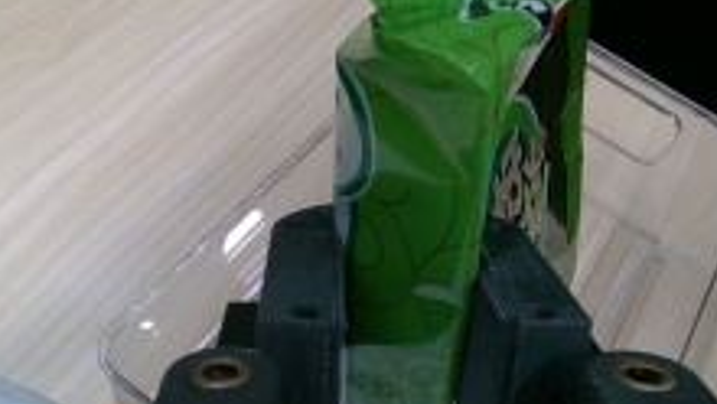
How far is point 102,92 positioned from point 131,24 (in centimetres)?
5.3

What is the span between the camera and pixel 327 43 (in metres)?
0.415

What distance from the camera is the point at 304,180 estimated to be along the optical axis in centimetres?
35.2

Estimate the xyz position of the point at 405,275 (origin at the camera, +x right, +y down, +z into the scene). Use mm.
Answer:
(6, 10, 93)

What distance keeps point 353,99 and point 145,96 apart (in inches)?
11.68

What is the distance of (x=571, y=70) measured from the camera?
0.443 feet

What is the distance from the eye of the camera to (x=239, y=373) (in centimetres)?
7.3

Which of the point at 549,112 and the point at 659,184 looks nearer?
the point at 549,112

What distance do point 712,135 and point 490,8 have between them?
16.02 inches

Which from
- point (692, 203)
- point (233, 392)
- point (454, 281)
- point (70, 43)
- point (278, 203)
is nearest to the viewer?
point (233, 392)

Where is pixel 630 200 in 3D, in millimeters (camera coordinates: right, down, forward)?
(150, 0, 393)

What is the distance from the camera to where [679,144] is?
0.431 metres

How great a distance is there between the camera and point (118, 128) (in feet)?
1.131

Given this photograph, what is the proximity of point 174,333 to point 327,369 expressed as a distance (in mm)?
224

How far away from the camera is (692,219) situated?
39.5 centimetres

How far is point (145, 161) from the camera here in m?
0.337

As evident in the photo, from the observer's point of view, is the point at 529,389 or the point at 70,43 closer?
the point at 529,389

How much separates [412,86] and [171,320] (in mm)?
233

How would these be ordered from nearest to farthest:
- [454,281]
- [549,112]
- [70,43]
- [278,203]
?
[454,281] < [549,112] < [278,203] < [70,43]

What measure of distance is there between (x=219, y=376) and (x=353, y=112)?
3.5 centimetres

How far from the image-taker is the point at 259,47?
0.401 m

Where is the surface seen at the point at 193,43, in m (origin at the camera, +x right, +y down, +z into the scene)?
(-0.089, -0.085, 0.390)

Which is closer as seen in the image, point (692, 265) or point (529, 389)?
point (529, 389)
